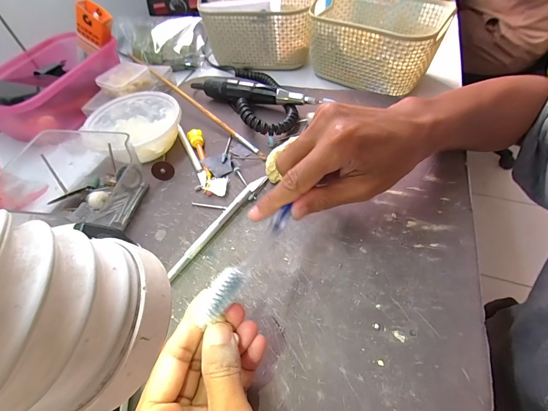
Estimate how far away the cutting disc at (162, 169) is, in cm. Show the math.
Edge pixels: (150, 170), (174, 170)
Real size across the line of sight ≈ 2.6 cm
Size in pixels = 174 − 150 = 24 px
Focal length ≈ 280 px
Depth = focal length × real size / size in pixels = 280 × 2.6 / 24 = 30.3 cm
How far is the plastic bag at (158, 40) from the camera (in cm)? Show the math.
Edge pixels: (117, 44), (204, 43)
Real size across the line of sight ≈ 14.5 cm
Size in pixels = √((204 − 117)² + (44 − 43)²) = 87 px
Depth = focal length × real size / size in pixels = 280 × 14.5 / 87 = 46.7 cm
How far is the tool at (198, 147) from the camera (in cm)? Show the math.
Edge pixels: (191, 129), (212, 193)
Real size across the line of sight ≈ 7.5 cm
Size in pixels = √((212 − 191)² + (193 − 129)²) = 67 px
Depth = focal length × real size / size in pixels = 280 × 7.5 / 67 = 31.3 cm
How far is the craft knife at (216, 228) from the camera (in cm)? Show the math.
Edge pixels: (265, 176), (168, 277)
Real size across the line of sight ≈ 13.2 cm
Size in pixels = √((265 − 168)² + (277 − 176)²) = 140 px
Depth = focal length × real size / size in pixels = 280 × 13.2 / 140 = 26.4 cm
